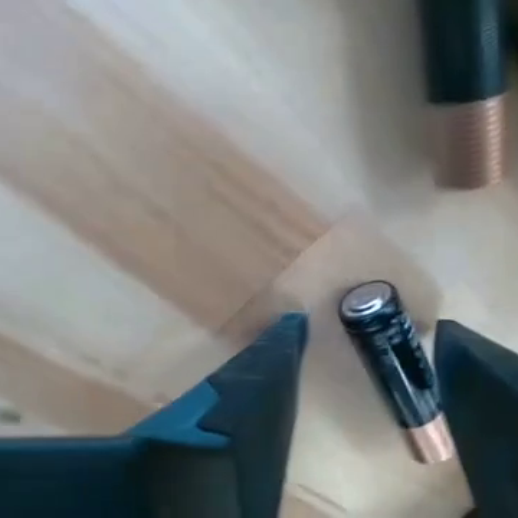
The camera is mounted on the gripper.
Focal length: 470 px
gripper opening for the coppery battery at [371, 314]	1.2 cm
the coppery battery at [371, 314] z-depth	9.5 cm
